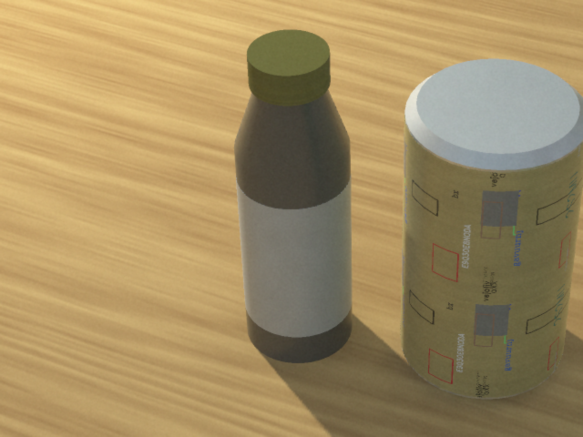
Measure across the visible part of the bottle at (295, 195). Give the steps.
Real size: about 4.3 cm
Opposite edges: (237, 197), (349, 195)
Size in pixels = sqrt((349 - 237)^2 + (197 - 195)^2) = 112 px
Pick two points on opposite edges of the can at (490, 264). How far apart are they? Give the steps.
Real size: about 13.2 cm
Opposite edges: (488, 398), (495, 59)
Size in pixels = sqrt((495 - 488)^2 + (398 - 59)^2) = 339 px
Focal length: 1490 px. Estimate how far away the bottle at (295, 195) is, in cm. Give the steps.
Distance from the camera = focal length * real size / size in pixels = 1490 * 4.3 / 112 = 57.2 cm
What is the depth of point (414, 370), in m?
0.597
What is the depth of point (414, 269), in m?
0.565
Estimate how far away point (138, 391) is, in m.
0.600
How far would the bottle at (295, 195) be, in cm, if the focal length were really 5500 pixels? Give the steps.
Distance from the camera = focal length * real size / size in pixels = 5500 * 4.3 / 112 = 211.2 cm
